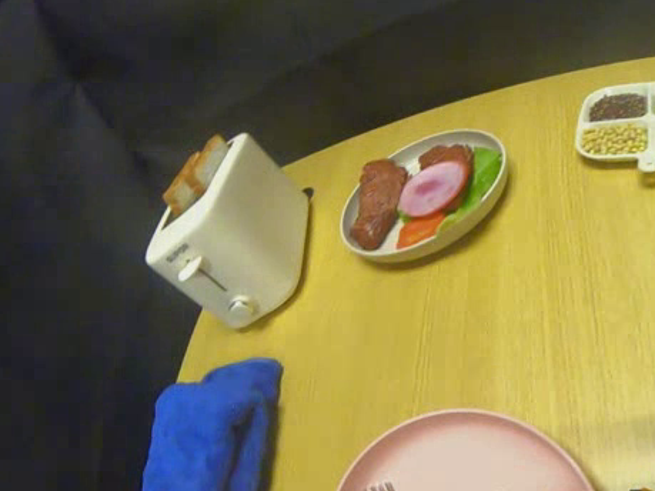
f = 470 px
Q: The surface at (622,29) — depth? [inches]
A: 19.0 inches, roughly.
Q: Estimate depth: the surface at (612,388). [inches]
A: About 9.4 inches.
Q: Where along the depth axis is the surface at (612,279), counting from the camera? [inches]
A: Estimated at 11.8 inches.
Q: Compute the norm of the vector from the surface at (612,279) to the surface at (525,466). [inches]
A: approx 6.9 inches
Q: Does the surface at (430,468) lie farther from the camera than the surface at (461,43)? (Y/N)
A: N
